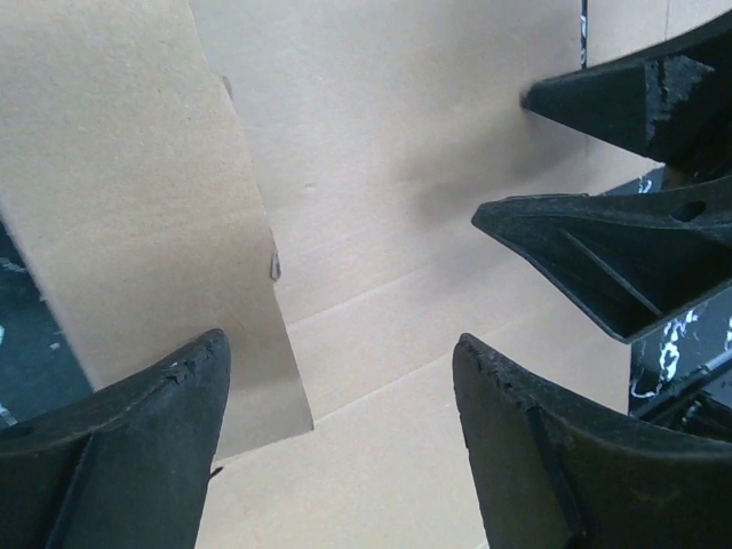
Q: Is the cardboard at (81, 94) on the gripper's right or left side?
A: Going by the photo, left.
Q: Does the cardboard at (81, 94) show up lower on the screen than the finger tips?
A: No.
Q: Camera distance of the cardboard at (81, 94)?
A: 116 mm.
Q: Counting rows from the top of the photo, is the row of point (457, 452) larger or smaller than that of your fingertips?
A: The row number is larger for point (457, 452).
